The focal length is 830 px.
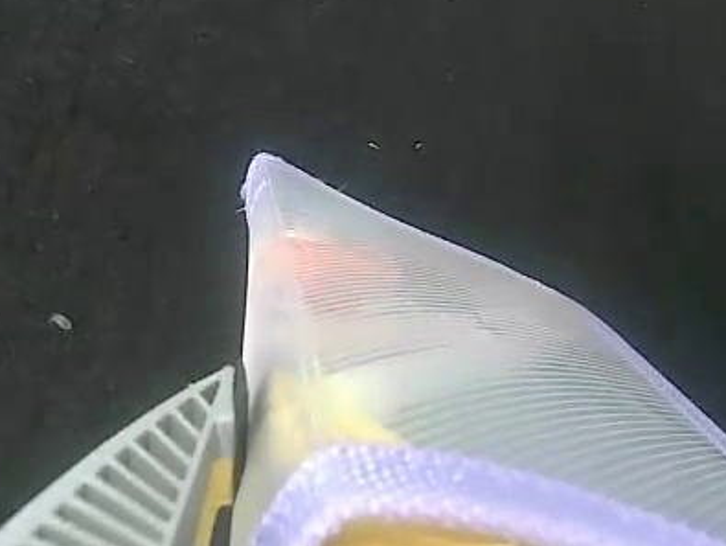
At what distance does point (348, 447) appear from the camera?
0.312 ft

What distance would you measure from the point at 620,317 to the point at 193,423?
225 mm

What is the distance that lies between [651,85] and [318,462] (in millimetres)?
266

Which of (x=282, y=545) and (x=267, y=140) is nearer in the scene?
(x=282, y=545)

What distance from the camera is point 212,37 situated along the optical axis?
0.29m

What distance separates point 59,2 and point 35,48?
0.02m

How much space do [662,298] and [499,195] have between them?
0.07m

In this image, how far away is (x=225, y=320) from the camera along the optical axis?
28.5 cm

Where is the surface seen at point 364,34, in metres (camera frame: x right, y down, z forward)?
(0.001, -0.086, 0.300)

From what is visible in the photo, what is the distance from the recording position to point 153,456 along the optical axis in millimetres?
105

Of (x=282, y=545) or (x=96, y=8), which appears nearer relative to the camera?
(x=282, y=545)

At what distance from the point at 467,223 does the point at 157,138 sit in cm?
11.3

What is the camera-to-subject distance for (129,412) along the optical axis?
10.93 inches

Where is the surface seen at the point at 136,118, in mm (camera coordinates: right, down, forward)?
(-78, -53, 285)

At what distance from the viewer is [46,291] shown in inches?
10.89

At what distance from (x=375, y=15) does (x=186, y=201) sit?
0.313ft

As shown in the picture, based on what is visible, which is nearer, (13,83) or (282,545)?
(282,545)

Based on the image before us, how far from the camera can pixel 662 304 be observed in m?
0.31

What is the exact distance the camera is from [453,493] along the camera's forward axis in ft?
0.29

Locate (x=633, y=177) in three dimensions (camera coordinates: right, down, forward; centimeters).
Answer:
(10.0, -3.5, 31.3)

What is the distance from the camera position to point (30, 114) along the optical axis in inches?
11.02
